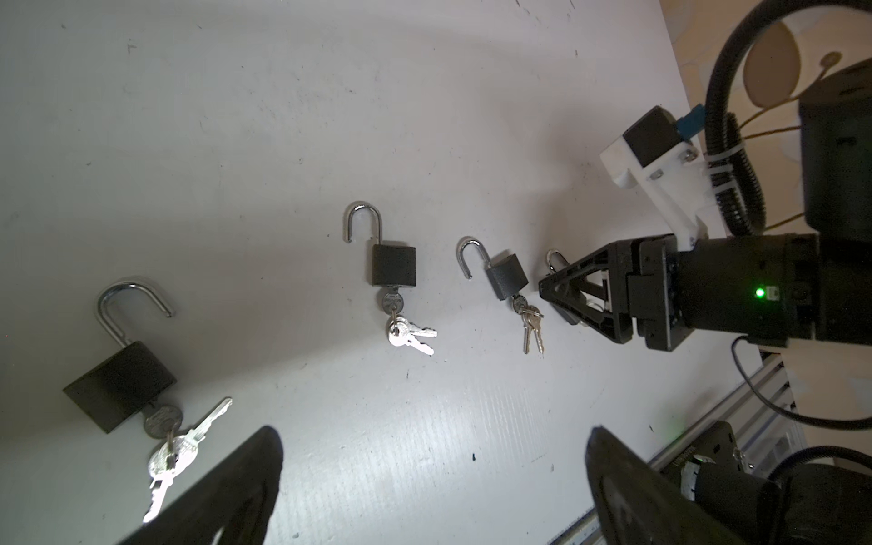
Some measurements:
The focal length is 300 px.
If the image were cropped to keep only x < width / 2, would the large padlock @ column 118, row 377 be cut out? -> no
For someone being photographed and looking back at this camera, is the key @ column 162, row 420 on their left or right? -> right
